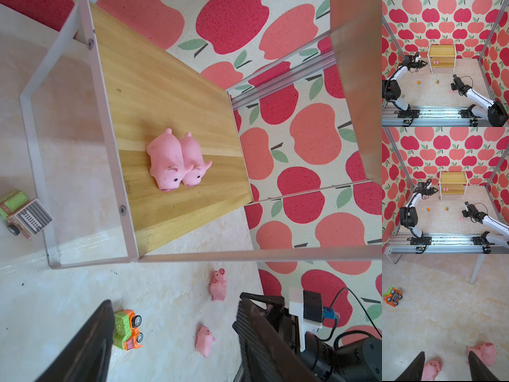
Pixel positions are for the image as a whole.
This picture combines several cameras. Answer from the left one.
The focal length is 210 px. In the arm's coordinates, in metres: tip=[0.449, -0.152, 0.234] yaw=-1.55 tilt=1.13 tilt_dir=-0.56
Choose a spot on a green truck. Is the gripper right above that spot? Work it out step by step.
Green truck: at (21, 215)
Spot straight below the gripper: (14, 294)
Error right in the picture ≈ -0.021 m, after correcting for the viewing angle (in raw pixels, the point is right of the landing spot)
Error up in the picture ≈ 0.069 m
Picture right, in the arm's axes = (cos(yaw), sin(yaw)) = (cos(-1.55), sin(-1.55)) = (0.021, -1.000)
Picture up, in the arm's axes = (-sin(yaw), cos(yaw)) = (1.000, 0.021)
Move = error right · picture right + error up · picture up = -0.021 · (0.021, -1.000) + 0.069 · (1.000, 0.021) = (0.069, 0.022) m
Target = tip + move = (0.449, -0.152) + (0.069, 0.022) = (0.518, -0.130) m
Length of the move = √(0.069² + 0.022²) = 0.072 m
Lined up (within 0.02 m)? 0.072 ≥ 0.02, so no
